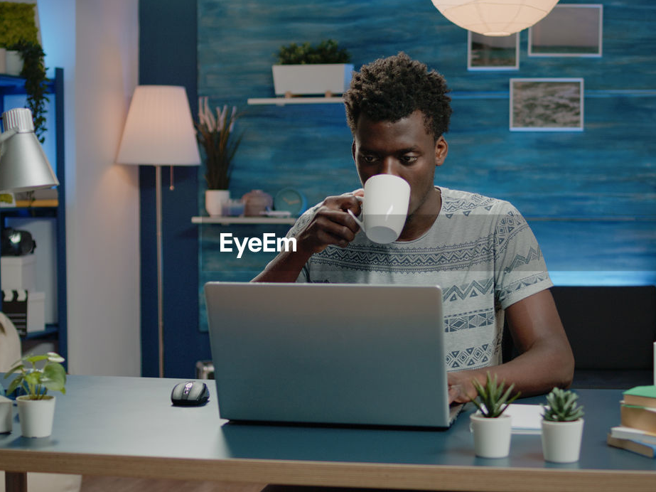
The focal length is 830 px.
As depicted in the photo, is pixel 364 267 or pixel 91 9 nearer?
pixel 364 267

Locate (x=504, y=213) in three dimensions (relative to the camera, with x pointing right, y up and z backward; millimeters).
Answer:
(360, 66, -1684)

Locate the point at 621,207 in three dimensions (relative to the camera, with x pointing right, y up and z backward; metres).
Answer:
(1.36, 0.18, -3.80)

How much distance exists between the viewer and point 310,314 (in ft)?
3.57

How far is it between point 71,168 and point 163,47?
1.02m

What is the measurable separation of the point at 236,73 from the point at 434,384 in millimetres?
3173

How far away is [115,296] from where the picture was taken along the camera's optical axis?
12.6ft

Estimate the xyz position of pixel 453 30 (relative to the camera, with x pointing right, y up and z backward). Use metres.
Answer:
(0.59, 1.01, -3.87)

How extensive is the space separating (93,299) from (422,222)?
90.2 inches

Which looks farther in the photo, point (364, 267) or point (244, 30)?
point (244, 30)

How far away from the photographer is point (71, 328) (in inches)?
136

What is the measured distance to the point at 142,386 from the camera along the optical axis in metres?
1.53

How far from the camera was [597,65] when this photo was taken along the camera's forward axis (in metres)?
3.78

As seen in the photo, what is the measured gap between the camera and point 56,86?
3.28 meters

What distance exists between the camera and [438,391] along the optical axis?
1106mm

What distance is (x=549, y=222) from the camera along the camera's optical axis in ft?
12.7

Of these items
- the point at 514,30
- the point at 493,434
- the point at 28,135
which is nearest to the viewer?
the point at 493,434

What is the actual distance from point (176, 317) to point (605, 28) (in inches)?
97.7

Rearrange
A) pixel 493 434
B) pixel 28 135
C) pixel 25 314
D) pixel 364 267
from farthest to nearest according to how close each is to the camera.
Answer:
pixel 25 314 > pixel 364 267 > pixel 28 135 > pixel 493 434

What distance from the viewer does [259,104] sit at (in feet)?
13.2

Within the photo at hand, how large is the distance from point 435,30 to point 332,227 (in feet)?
8.70

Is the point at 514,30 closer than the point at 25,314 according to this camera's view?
Yes

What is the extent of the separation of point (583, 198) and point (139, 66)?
225 cm
